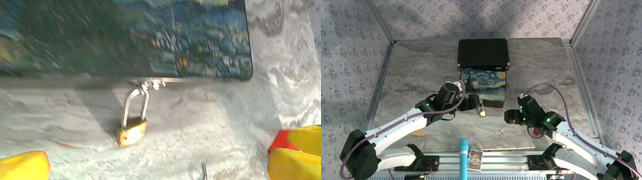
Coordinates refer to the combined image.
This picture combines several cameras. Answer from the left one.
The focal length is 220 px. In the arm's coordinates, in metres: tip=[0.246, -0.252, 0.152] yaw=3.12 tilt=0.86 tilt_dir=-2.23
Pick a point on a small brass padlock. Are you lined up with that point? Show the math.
Small brass padlock: pixel (131, 131)
Going straight down, the gripper lands at: (74, 142)
Error right in the picture ~ 0.048 m
Error up in the picture ~ 0.010 m
Picture right, in the arm's axes = (cos(yaw), sin(yaw)) = (cos(3.12), sin(3.12)) = (-1.000, 0.022)
Picture up, in the arm's axes = (-sin(yaw), cos(yaw)) = (-0.022, -1.000)
Move = error right * picture right + error up * picture up = 0.048 * (-1.000, 0.022) + 0.010 * (-0.022, -1.000) = (-0.048, -0.009) m
Goal = tip + move = (0.246, -0.252) + (-0.048, -0.009) = (0.198, -0.261) m
Length of the move = sqrt((-0.048)**2 + (-0.009)**2) = 0.049 m
Lined up (within 0.02 m)? 0.049 >= 0.02, so no
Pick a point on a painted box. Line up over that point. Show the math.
Painted box: pixel (140, 7)
Going straight down, the gripper lands at: (74, 142)
Error right in the picture ~ 0.018 m
Error up in the picture ~ 0.101 m
Picture right, in the arm's axes = (cos(yaw), sin(yaw)) = (cos(3.12), sin(3.12)) = (-1.000, 0.022)
Picture up, in the arm's axes = (-sin(yaw), cos(yaw)) = (-0.022, -1.000)
Move = error right * picture right + error up * picture up = 0.018 * (-1.000, 0.022) + 0.101 * (-0.022, -1.000) = (-0.020, -0.101) m
Goal = tip + move = (0.246, -0.252) + (-0.020, -0.101) = (0.226, -0.353) m
Length of the move = sqrt((-0.020)**2 + (-0.101)**2) = 0.103 m
Lined up before the move (within 0.02 m)? 0.103 >= 0.02, so no
